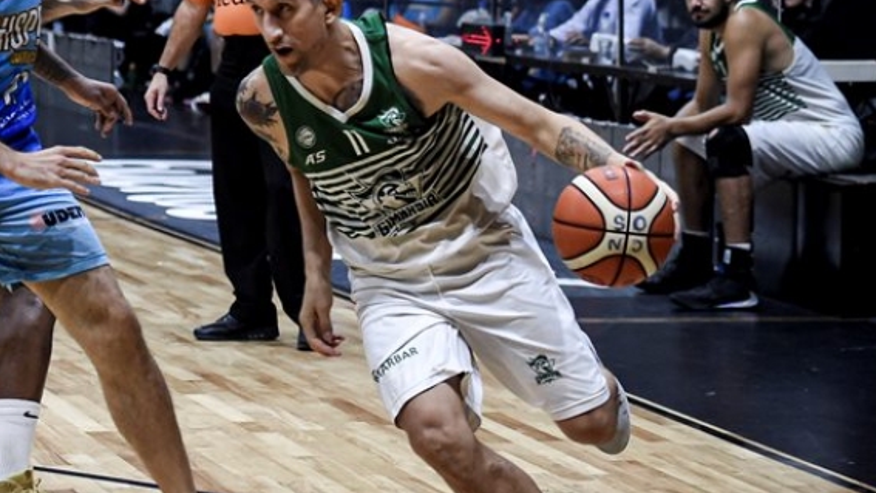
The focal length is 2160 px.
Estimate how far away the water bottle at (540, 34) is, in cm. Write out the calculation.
Edges: (545, 7), (548, 56)
True span ~ 25.5 cm
Apparent span = sqrt((548 - 545)**2 + (56 - 7)**2) = 49 px
Distance = focal length * true span / apparent span = 2160 * 25.5 / 49 = 1124.1 cm
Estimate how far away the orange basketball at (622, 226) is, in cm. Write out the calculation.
Edges: (551, 226), (678, 226)
True span ~ 25.4 cm
Apparent span = 678 - 551 = 127 px
Distance = focal length * true span / apparent span = 2160 * 25.4 / 127 = 432.0 cm
